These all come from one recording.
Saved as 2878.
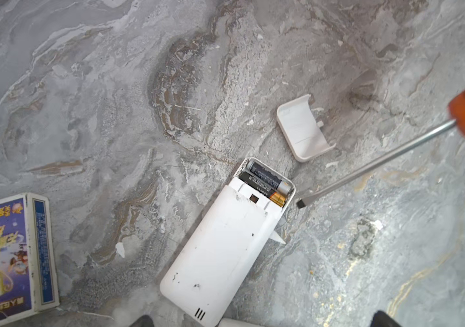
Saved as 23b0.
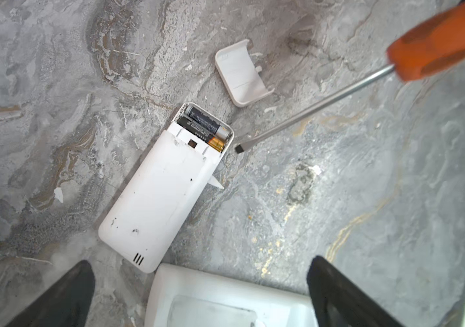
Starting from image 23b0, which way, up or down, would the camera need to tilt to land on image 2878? up
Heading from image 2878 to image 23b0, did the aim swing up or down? down
